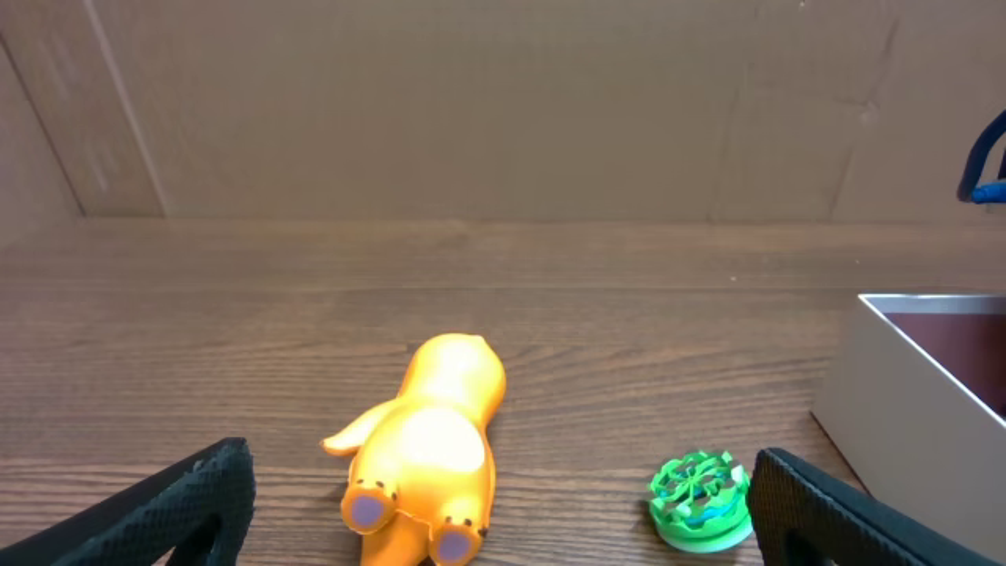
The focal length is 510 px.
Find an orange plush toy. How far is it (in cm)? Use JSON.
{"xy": [417, 502], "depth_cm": 20.9}
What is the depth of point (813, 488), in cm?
7.7
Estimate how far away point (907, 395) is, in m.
0.252
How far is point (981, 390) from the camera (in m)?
0.324
